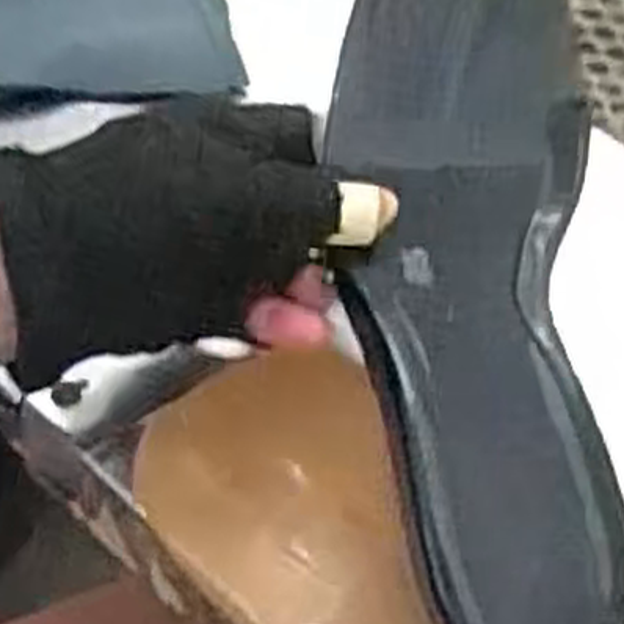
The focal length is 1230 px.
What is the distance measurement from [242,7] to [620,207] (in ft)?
0.679

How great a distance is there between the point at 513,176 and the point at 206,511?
14.0 centimetres

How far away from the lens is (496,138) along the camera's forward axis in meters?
0.388

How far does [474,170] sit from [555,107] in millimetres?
34

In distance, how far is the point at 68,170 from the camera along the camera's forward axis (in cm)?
35.4

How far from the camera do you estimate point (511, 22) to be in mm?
411

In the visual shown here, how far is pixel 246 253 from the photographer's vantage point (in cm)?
35.9

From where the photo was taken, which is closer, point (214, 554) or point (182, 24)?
point (214, 554)

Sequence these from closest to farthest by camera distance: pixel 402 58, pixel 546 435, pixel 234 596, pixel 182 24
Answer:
1. pixel 546 435
2. pixel 234 596
3. pixel 402 58
4. pixel 182 24

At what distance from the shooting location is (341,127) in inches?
15.16

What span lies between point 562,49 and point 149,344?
165 mm

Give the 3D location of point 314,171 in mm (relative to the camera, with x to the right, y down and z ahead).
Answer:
(1, -42, 372)

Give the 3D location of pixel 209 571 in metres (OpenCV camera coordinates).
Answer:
(-0.030, 0.076, 0.359)

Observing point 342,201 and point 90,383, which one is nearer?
point 342,201

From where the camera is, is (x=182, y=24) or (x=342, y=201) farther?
(x=182, y=24)

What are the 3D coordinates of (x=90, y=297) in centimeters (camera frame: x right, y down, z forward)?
(-6.7, -0.4, 37.2)

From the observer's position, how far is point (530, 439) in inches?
12.80

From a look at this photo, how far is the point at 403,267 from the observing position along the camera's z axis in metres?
0.367

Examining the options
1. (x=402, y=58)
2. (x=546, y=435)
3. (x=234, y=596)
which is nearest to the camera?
(x=546, y=435)

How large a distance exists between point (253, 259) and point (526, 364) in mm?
85

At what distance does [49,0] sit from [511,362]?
0.926ft

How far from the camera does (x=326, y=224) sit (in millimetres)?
354

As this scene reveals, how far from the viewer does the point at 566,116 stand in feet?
1.268
